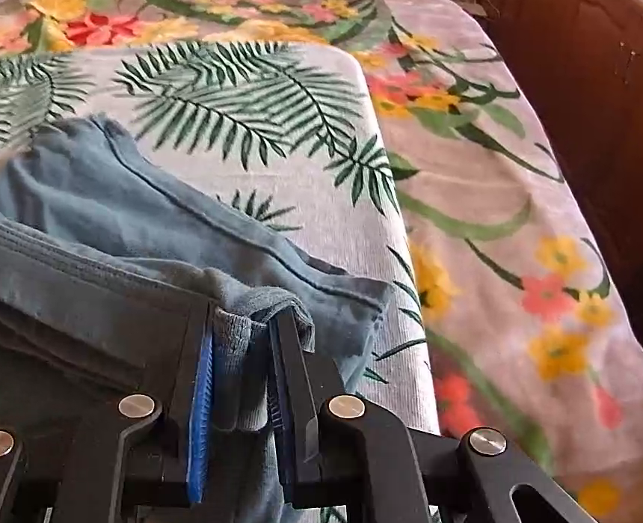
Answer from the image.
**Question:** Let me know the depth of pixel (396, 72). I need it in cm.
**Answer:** 88.8

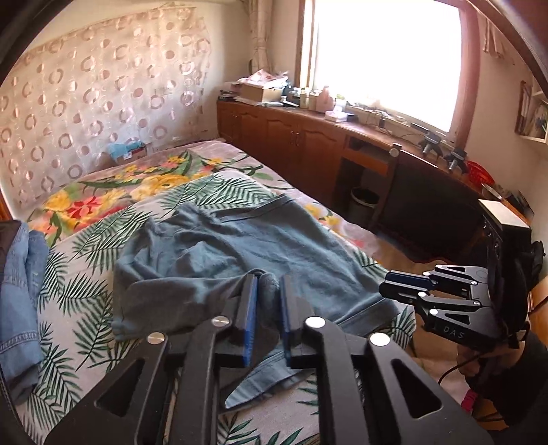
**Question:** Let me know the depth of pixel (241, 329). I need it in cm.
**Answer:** 7.1

